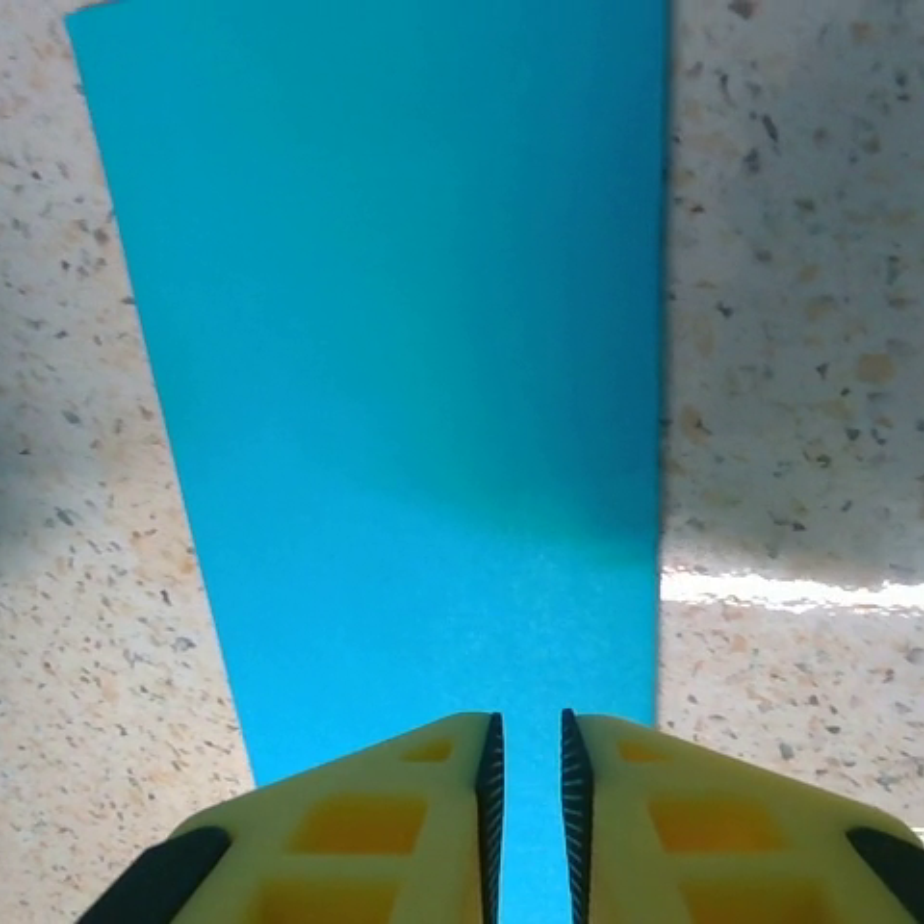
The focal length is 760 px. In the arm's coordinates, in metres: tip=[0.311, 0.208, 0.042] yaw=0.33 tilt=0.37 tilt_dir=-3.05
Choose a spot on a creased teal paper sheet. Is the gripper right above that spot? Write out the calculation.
Creased teal paper sheet: pixel (389, 203)
Where the gripper would land: (607, 609)
Gap right in the image ≈ -0.033 m
Gap up in the image ≈ 0.063 m
Image right, in the arm's axes = (cos(yaw), sin(yaw)) = (cos(0.33), sin(0.33)) = (0.946, 0.324)
Image up, in the arm's axes = (-sin(yaw), cos(yaw)) = (-0.324, 0.946)
Move = gap right · image right + gap up · image up = -0.033 · (0.946, 0.324) + 0.063 · (-0.324, 0.946) = (-0.052, 0.049) m
Goal = tip + move = (0.311, 0.208) + (-0.052, 0.049) = (0.259, 0.257) m
Distance to move = √((-0.052)² + 0.049²) = 0.071 m
Lined up (within 0.02 m)? 0.071 ≥ 0.02, so no
